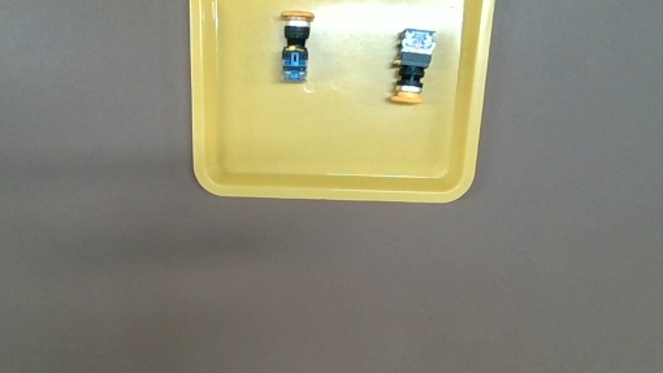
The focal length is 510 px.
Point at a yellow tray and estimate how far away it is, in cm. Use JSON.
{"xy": [328, 151], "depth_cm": 61.8}
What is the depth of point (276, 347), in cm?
68.8
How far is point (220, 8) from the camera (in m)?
0.584
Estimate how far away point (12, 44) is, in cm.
61.0
